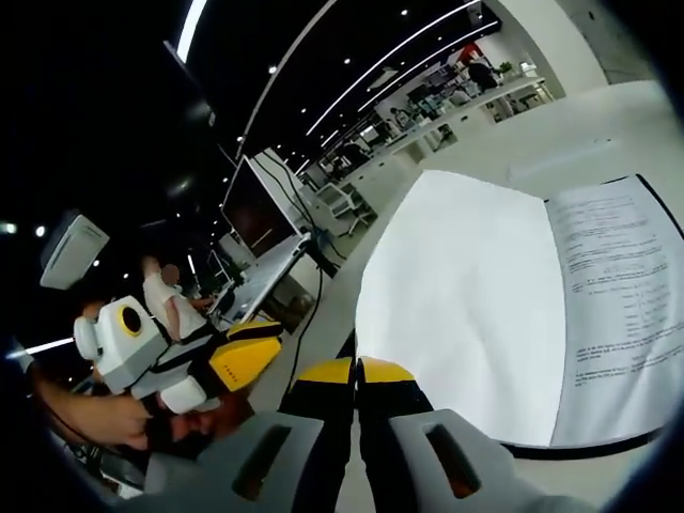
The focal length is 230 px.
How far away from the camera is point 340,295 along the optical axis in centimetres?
48.3

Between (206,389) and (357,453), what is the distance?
15.8cm

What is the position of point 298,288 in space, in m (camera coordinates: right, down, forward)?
(-0.481, 0.244, 2.025)

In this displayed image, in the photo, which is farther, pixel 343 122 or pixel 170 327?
pixel 343 122

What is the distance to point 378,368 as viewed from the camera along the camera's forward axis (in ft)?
0.305

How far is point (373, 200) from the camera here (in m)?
2.841

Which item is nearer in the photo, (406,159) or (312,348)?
(312,348)

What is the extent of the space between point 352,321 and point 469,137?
0.894 metres

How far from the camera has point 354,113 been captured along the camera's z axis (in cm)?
489.6

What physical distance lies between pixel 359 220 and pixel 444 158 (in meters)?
2.553

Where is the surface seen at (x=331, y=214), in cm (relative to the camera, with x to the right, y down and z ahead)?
(-29.7, -72.6, 341.4)

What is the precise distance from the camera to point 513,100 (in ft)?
7.390

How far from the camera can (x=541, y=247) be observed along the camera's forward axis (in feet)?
0.569

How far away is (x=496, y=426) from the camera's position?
0.105 meters

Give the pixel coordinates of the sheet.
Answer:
(470, 299)

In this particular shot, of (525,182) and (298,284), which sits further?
(298,284)

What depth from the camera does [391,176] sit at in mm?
2444

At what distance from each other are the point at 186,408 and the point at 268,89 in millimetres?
3590
